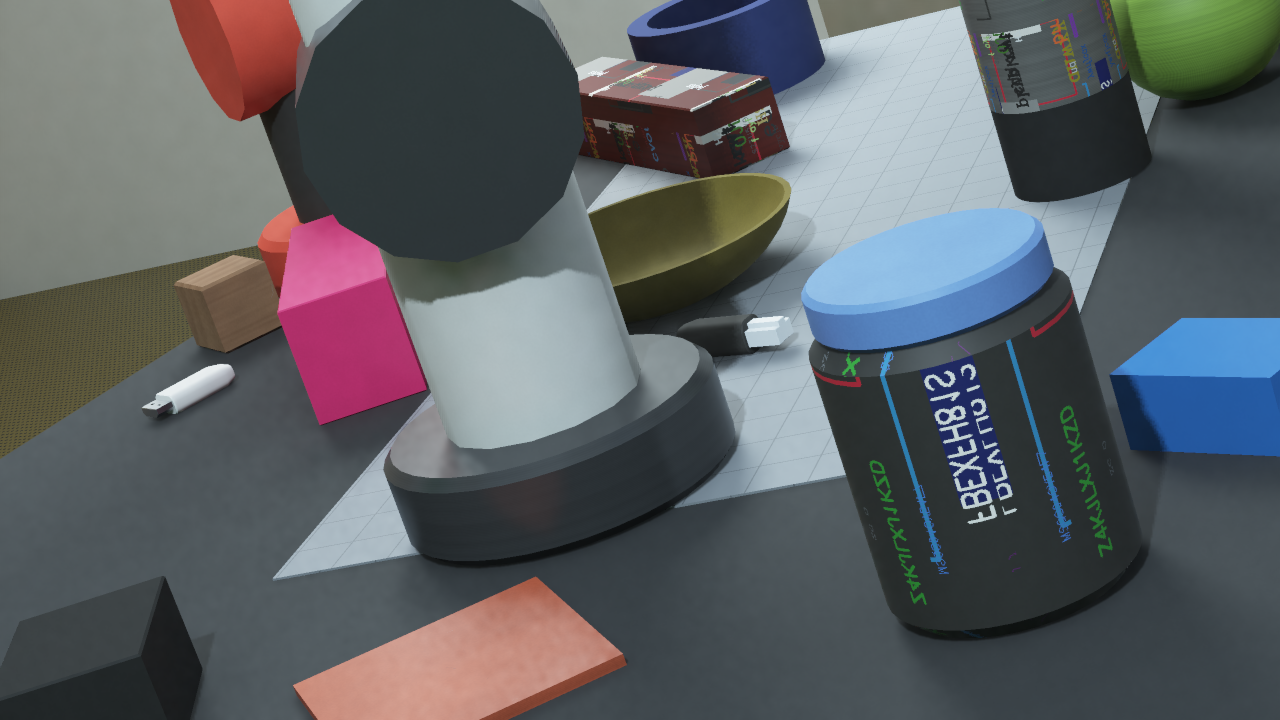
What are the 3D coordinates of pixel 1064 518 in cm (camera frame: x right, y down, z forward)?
(12.1, 4.5, 80.5)

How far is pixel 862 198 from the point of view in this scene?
1276 millimetres

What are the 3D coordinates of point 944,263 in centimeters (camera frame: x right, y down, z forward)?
(8.7, -2.7, 80.3)

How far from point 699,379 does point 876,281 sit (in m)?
0.211

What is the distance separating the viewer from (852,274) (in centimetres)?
82.0

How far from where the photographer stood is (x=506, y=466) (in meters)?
0.983

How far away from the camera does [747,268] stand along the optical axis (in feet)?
3.956

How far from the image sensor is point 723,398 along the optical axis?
1.028 m

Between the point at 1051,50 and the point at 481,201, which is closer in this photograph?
the point at 481,201

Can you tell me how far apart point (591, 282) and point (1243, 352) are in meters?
0.237

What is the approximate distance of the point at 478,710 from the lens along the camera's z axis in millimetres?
878

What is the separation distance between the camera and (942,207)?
1.225 m

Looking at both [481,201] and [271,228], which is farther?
[271,228]

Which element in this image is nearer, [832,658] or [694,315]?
[832,658]

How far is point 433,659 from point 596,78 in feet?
2.064

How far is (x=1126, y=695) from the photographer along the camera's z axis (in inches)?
30.02

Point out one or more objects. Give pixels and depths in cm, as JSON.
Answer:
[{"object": "bowl", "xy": [685, 235], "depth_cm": 127.5}, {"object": "block", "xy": [345, 323], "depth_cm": 120.5}]

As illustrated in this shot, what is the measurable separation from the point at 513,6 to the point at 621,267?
343 mm
